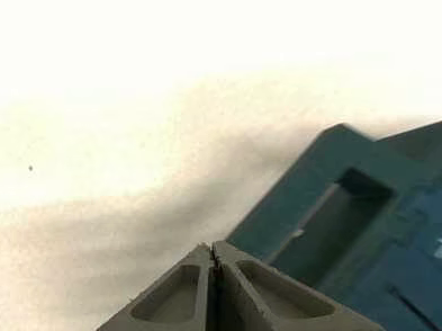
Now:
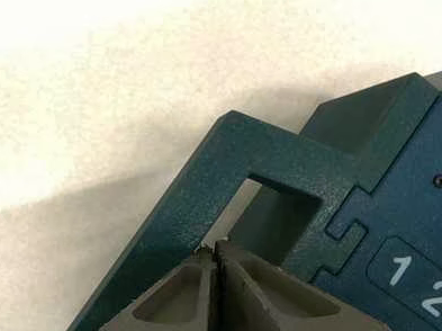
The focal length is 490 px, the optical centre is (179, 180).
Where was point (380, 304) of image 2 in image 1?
[430, 271]
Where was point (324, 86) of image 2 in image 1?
[380, 126]
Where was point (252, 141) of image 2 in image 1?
[352, 146]
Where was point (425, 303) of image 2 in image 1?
out of view
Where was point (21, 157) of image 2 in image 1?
[144, 152]
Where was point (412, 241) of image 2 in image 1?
out of view
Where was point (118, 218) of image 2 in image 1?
[212, 209]
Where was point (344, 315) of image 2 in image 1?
on the gripper
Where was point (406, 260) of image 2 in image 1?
out of view
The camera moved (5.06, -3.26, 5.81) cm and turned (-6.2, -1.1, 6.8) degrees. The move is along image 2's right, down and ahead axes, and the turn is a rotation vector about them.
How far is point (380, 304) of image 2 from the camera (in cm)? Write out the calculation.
Same point in image 1: (430, 271)
Lens distortion: small
With the camera's turn undone = (430, 271) rotated by (6.2, 1.1, -6.8) degrees = (445, 187)
Shift in y = 187 − 304 = -117 px
Pixels from centre = 187 − 180 = 7 px
Depth = (focal length × move down − pixels from centre × move ahead) / shift = (490 × (-3.26) − 7 × 5.81) / (-117) = (-1597.4 − 40.67) / (-117) = -1638.07 / (-117) = 14.0 cm
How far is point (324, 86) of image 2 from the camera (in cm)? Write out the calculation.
Same point in image 1: (380, 126)
Lens distortion: small
With the camera's turn undone = (380, 126) rotated by (6.2, 1.1, -6.8) degrees = (384, 46)
Shift in x = 384 − 324 = 60 px
Pixels from centre = 384 − 179 = 205 px
Depth = (focal length × move right − pixels from centre × move ahead) / shift = (490 × 5.06 − 205 × 5.81) / 60 = (2479.4 − 1191.05) / 60 = 1288.35 / 60 = 21.5 cm
